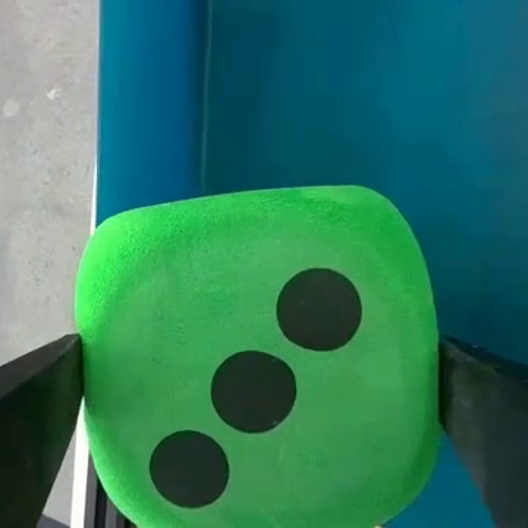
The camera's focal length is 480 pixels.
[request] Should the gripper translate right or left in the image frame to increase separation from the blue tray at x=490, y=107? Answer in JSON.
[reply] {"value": "left"}
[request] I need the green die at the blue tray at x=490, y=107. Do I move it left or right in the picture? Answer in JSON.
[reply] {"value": "right"}
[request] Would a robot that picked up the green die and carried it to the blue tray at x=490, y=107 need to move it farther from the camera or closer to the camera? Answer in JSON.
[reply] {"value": "farther"}
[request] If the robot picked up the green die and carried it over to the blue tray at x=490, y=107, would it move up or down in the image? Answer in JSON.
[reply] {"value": "up"}
